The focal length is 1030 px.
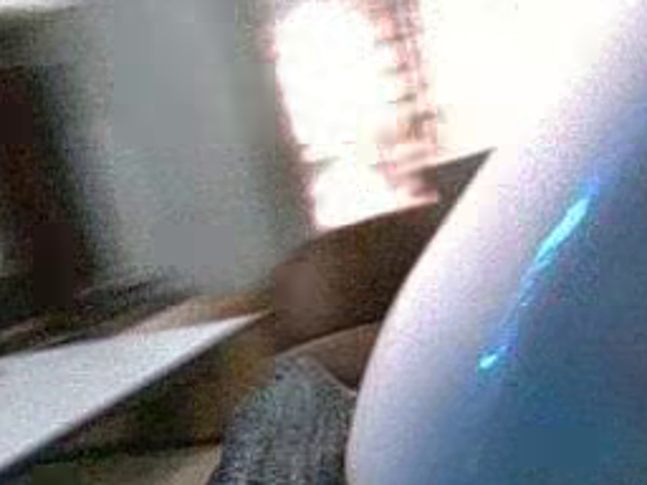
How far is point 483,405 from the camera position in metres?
0.065

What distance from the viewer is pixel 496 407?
6.5 cm

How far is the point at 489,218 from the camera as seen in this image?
6.9cm

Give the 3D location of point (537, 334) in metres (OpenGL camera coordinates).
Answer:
(0.014, -0.006, -0.064)

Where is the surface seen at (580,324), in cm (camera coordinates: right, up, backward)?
(1.6, -0.5, -6.4)

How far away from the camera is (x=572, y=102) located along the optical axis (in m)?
0.068

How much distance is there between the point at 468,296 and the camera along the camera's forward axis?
0.067 metres

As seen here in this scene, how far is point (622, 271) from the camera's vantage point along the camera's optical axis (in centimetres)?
6.3

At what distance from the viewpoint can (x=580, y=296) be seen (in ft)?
0.209

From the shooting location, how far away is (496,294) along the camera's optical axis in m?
0.066

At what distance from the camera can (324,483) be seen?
70mm
